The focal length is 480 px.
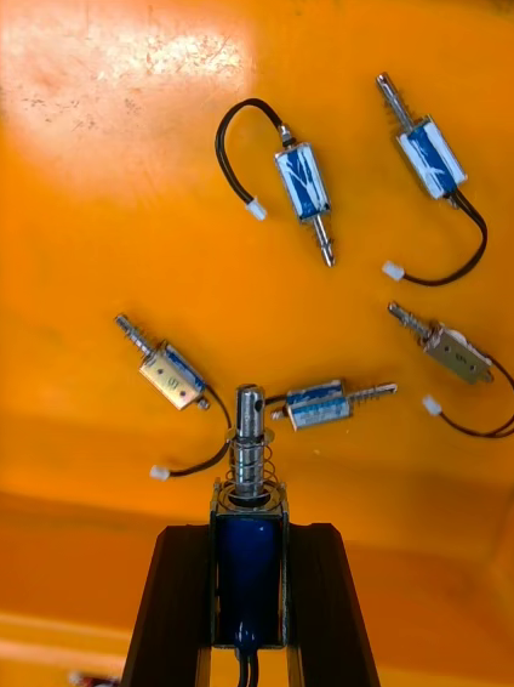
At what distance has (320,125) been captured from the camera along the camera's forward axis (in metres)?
0.191

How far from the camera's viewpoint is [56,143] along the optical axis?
19.6 centimetres

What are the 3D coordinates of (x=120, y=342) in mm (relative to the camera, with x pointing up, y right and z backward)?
(0, -66, -231)

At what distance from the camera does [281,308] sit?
222mm

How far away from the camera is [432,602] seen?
9.94 inches

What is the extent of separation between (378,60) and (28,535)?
279 millimetres

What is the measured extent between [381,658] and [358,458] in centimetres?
8.8

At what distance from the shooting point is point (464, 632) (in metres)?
0.239

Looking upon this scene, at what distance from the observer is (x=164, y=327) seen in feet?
0.745

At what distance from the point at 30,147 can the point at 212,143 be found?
0.078m

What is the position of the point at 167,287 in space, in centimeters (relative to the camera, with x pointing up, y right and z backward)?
(2.6, -4.1, -21.9)

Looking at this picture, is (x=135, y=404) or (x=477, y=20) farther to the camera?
(x=135, y=404)

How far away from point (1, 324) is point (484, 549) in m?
0.284

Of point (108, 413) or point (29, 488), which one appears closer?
point (108, 413)

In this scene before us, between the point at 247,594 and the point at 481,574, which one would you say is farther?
the point at 481,574

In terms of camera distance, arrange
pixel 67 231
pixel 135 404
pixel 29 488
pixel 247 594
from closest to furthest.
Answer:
1. pixel 247 594
2. pixel 67 231
3. pixel 135 404
4. pixel 29 488

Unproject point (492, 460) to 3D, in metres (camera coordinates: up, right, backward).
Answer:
(-0.061, 0.123, -0.251)

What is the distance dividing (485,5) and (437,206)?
0.076m

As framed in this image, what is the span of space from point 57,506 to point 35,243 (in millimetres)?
148

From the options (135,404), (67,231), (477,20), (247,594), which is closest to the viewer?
(247,594)

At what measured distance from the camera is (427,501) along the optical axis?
26.3cm

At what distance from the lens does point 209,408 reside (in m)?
0.243

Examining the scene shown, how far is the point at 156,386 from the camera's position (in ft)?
0.734
